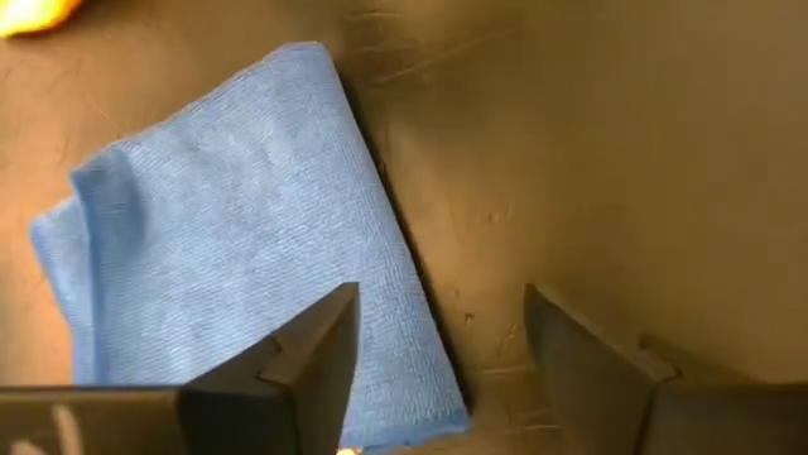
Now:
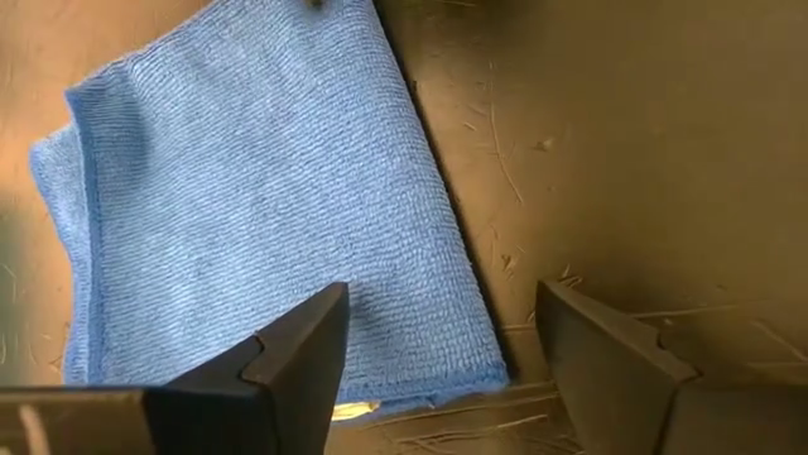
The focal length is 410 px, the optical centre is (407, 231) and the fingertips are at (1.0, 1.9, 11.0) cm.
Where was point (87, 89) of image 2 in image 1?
[89, 170]
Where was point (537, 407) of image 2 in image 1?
[498, 444]
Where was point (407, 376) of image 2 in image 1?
[384, 424]
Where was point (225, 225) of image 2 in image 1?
[220, 292]
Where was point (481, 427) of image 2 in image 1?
out of view
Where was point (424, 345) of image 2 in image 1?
[397, 397]
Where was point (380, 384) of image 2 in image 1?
[361, 433]
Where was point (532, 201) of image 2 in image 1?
[487, 268]
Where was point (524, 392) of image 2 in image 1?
[484, 433]
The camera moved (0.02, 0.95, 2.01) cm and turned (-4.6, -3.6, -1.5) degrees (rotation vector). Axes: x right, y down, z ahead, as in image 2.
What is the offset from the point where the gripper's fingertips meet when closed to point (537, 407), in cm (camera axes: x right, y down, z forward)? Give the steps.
In image 1: (498, 444)
Lens distortion: small
Corrected for the turn = (498, 444) rotated by (4.6, 3.6, 1.5) degrees = (516, 409)
Shift in x = 516 − 537 = -21 px
Pixels from centre = 516 − 407 = 109 px
Depth = (focal length × move right − pixels from centre × move ahead) ÷ shift = (410 × 0.02 − 109 × 2.01) ÷ (-21) = (8.2 − 219.09) ÷ (-21) = -210.89 ÷ (-21) = 10.0 cm
Right of the camera = (x − centre x) × depth ÷ focal length = (537 − 407) × 10.0 ÷ 410 = 3.2 cm
Down from the camera = (y − centre y) × depth ÷ focal length = (407 − 231) × 10.0 ÷ 410 = 4.3 cm
From the fingertips = (right, down, depth) − fingertips = (3.2, 4.3, 10.0) − (1.0, 1.9, 11.0) = (2.2, 2.4, -1.0) cm
Between the fingers? no
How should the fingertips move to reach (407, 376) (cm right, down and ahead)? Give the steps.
In image 1: (384, 424)
Lens distortion: small
Corrected for the turn = (384, 424) rotated by (4.6, 3.6, 1.5) degrees = (406, 385)
Shift in y = 385 − 376 = 9 px, too small to triangulate
Depth ≈ 10.4 cm
Right of the camera = (x − centre x) × depth ÷ focal length = (407 − 407) × 10.4 ÷ 410 = 0.0 cm
Down from the camera = (y − centre y) × depth ÷ focal length = (376 − 231) × 10.4 ÷ 410 = 3.7 cm
From the fingertips = (right, down, depth) − fingertips = (0.0, 3.7, 10.4) − (1.0, 1.9, 11.0) = (-1.0, 1.8, -0.6) cm
Between the fingers? maybe
